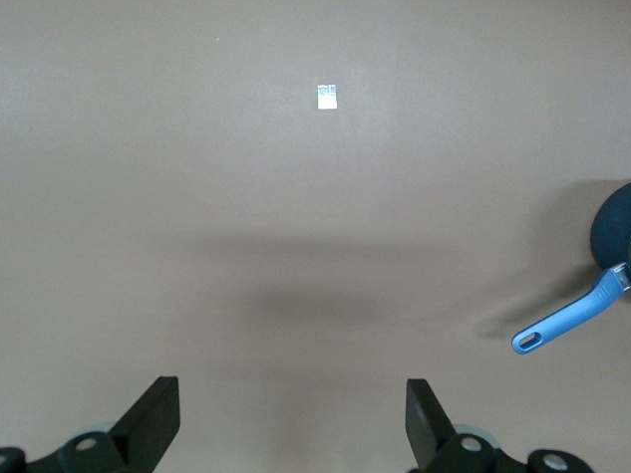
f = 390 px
<question>Say the depth of the pot at (x=616, y=230).</question>
<answer>around 49.7 centimeters</answer>
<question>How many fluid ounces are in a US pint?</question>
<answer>16 fluid ounces</answer>
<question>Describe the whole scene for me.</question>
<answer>A robot gripper's two black fingers reach in from the bottom of the view over a mostly bare, greyish-beige surface. At the right edge is part of a dark, rounded piece of cookware with a blue handle, and a small pale sticker sits near the top. Soft shadows fall across the middle and right of the surface.</answer>
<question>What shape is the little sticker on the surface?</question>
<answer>It is a small upright rectangle.</answer>
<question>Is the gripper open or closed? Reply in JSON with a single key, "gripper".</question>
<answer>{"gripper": "open"}</answer>
<question>The surface at (x=361, y=272) or the handle at (x=569, y=321), farther from camera?</question>
<answer>the surface at (x=361, y=272)</answer>
